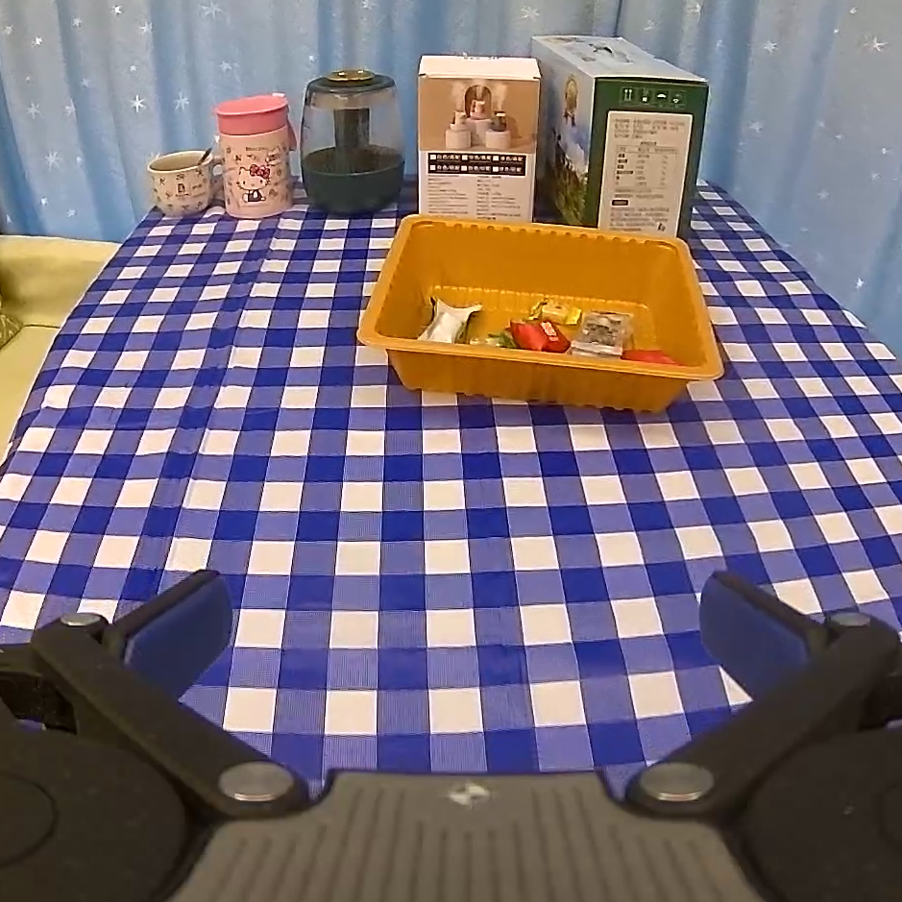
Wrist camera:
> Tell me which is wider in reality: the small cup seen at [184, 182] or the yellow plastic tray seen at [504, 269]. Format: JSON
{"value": "yellow plastic tray"}
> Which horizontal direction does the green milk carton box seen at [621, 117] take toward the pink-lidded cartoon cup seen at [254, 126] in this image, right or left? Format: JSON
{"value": "left"}
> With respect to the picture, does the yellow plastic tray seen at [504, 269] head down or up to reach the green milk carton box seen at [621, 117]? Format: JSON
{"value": "up"}
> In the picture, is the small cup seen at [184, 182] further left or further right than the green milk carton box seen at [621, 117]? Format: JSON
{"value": "left"}
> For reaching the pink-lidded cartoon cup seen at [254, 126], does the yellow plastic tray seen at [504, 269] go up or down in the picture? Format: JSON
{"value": "up"}
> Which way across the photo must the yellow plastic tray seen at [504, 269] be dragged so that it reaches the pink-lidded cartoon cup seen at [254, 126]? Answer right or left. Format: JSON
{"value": "left"}
